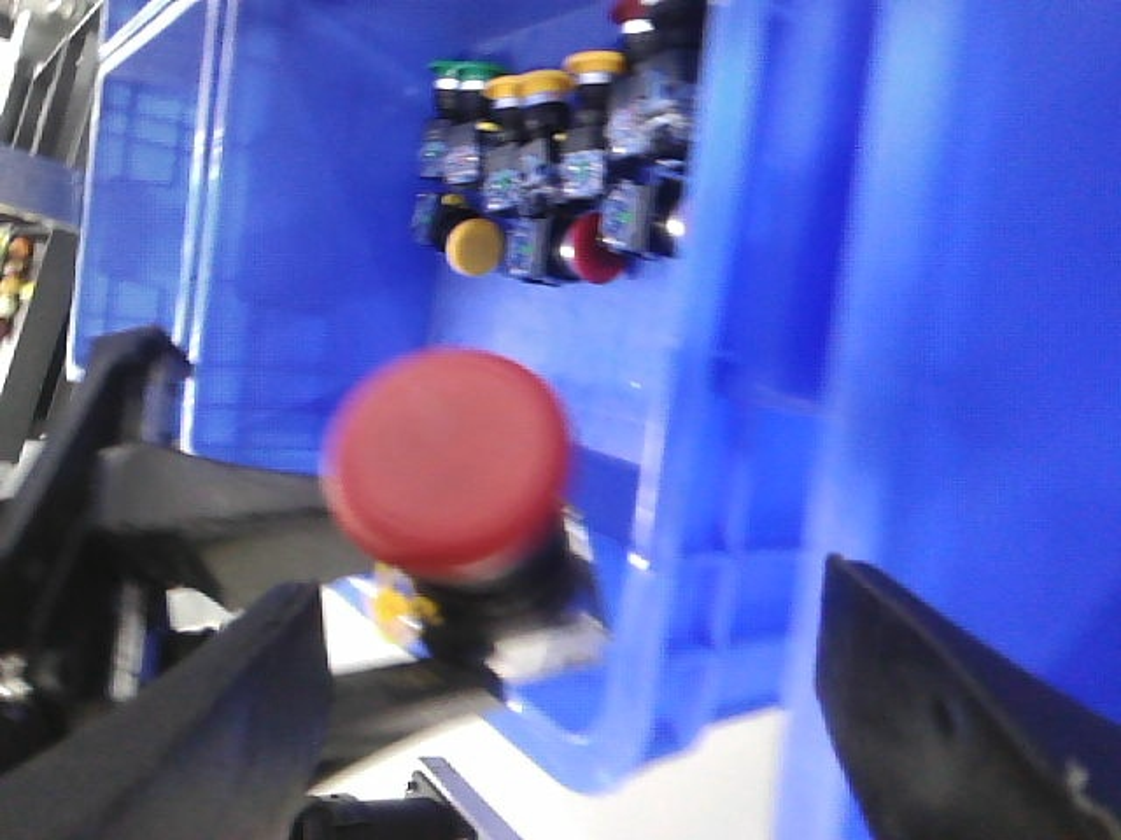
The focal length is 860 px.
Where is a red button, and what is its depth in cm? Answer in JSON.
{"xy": [445, 471], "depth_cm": 12.7}
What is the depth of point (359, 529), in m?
0.127
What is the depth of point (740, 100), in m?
0.190
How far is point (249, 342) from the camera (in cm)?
55.0
